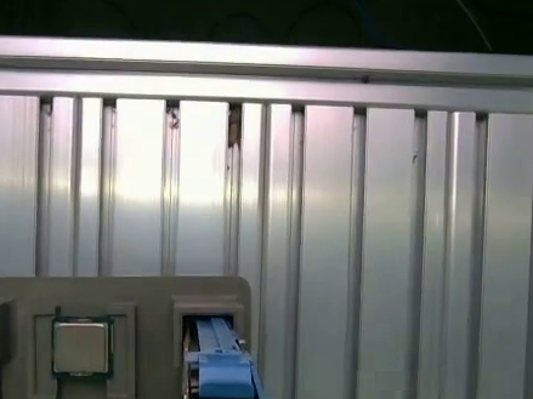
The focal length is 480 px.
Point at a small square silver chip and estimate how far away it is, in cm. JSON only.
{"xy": [80, 347], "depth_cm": 28.6}
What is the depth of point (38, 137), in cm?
30.5
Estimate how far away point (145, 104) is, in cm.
30.6
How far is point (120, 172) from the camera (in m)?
0.306
